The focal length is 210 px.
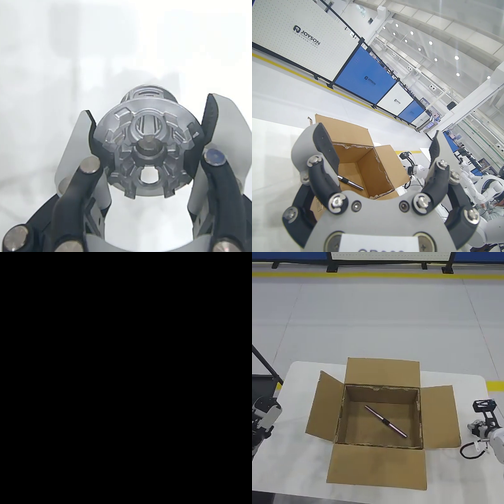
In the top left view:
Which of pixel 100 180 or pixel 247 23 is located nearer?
pixel 100 180

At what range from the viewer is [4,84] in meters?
0.190

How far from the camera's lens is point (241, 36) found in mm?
168

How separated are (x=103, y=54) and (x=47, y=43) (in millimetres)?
46

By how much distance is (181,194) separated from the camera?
0.696 feet

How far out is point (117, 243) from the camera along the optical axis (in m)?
0.229

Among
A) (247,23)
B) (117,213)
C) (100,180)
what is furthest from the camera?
(117,213)

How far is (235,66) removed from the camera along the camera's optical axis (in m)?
0.175

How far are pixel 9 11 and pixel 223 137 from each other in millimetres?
186

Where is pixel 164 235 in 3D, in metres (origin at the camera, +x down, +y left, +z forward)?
(0.110, -0.038, 0.226)

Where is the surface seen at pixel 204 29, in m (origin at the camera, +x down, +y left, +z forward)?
(-0.081, -0.066, 0.168)

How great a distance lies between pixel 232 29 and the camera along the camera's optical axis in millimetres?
166

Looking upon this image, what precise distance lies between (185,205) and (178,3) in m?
0.187

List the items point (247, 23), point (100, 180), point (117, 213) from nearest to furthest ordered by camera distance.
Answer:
point (100, 180) < point (247, 23) < point (117, 213)

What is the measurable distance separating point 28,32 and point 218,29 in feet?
0.518

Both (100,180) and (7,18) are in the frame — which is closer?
(100,180)

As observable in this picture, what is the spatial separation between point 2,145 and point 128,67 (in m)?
0.129

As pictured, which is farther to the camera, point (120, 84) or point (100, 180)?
point (120, 84)

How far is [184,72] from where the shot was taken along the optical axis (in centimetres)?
17.9

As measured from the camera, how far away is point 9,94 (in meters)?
0.192

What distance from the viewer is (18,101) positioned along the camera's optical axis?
0.635ft

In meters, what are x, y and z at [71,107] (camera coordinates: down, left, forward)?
(-0.015, 0.047, 0.193)

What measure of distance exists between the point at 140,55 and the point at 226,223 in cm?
14.4
